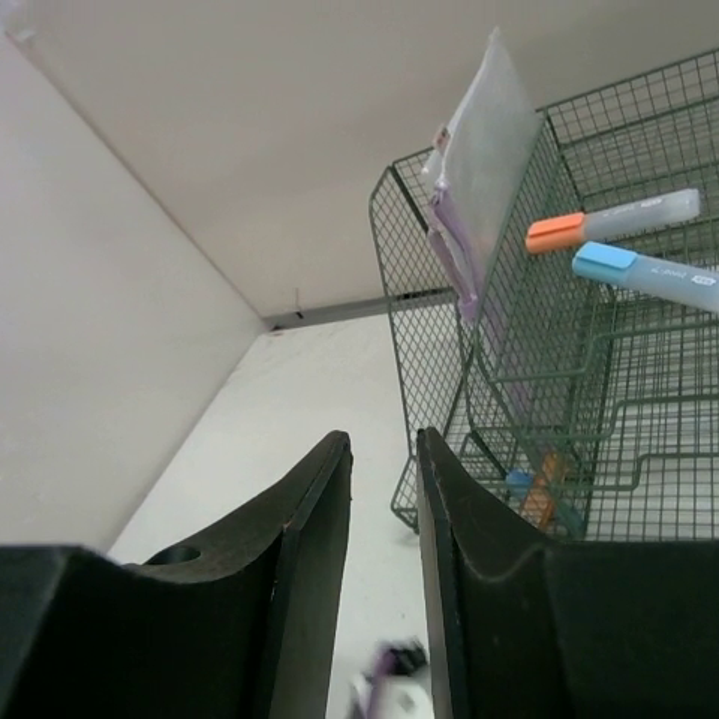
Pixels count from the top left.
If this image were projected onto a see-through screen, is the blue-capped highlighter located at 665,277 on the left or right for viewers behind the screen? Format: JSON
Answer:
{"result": "left"}
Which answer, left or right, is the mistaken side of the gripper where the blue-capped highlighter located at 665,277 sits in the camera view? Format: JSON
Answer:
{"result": "left"}
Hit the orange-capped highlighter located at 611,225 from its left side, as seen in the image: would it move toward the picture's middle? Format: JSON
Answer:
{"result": "no"}
